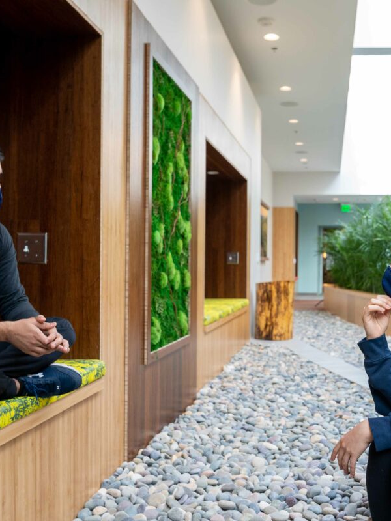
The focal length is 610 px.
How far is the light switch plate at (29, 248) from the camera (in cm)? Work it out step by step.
Opposite edges: (31, 232), (31, 264)
Physical size ≈ 13.0 cm
Size in pixels = 264 − 232 = 32 px
Depth = focal length × physical size ÷ size in pixels = 610 × 13.0 ÷ 32 = 247.8 cm
